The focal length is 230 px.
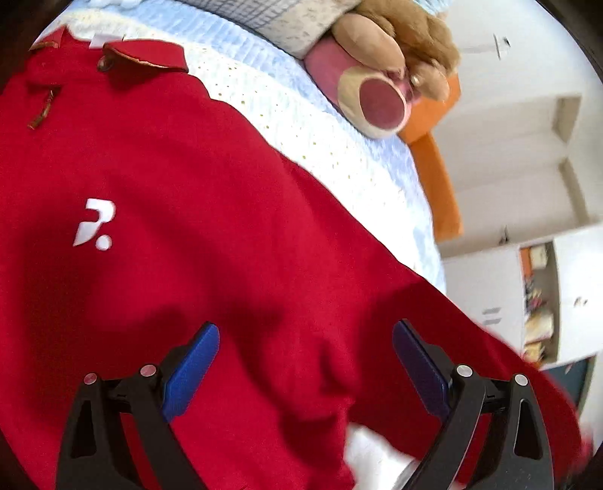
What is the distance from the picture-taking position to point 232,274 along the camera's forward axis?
0.449 ft

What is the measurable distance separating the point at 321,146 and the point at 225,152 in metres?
0.171

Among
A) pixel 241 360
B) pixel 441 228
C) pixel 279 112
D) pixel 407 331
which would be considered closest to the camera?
pixel 407 331

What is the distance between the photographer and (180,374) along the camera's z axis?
67 millimetres

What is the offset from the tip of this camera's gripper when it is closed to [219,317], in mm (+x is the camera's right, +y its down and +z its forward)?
(-51, 1, 2)

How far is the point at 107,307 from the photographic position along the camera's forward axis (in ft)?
0.281

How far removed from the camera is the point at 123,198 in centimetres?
9.7

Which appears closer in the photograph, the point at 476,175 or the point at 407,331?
the point at 407,331

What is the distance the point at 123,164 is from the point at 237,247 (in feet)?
0.300

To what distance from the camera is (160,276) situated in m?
0.111

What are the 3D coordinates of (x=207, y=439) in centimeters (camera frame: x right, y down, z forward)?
(-5.9, 11.2, 10.0)

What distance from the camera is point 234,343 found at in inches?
5.36

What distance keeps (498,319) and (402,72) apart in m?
1.741

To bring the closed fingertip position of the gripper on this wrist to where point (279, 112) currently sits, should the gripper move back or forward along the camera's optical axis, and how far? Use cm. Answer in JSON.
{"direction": "forward", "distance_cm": 9.9}

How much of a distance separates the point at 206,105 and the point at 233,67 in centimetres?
11.7

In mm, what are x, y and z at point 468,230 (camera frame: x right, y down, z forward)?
(1509, -258, 1725)

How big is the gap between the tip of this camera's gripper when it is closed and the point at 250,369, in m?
0.052

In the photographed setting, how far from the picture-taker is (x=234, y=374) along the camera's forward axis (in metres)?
0.130

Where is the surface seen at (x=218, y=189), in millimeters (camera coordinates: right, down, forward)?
(-55, -45, 137)

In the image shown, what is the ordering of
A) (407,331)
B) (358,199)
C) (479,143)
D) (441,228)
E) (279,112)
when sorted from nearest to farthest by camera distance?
(407,331) → (279,112) → (358,199) → (441,228) → (479,143)

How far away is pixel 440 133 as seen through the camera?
117.5cm

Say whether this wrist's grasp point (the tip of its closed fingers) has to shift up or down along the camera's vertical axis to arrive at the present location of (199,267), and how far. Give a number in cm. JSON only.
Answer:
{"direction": "up", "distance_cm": 3.0}

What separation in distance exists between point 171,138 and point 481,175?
7.719 feet

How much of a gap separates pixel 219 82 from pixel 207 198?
0.479ft

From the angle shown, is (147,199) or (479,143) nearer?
(147,199)

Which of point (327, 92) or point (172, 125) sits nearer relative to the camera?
point (172, 125)

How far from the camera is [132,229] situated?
4.02 inches
